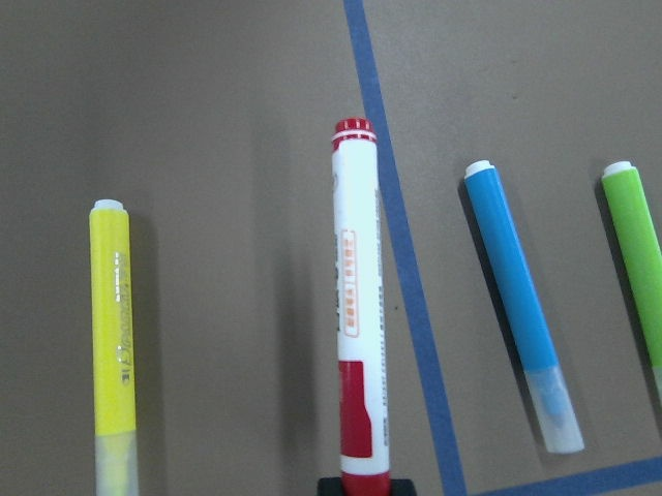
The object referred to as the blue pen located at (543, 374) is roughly 133 millimetres long.
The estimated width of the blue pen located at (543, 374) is 14 millimetres.
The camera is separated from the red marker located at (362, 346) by 137 millimetres.
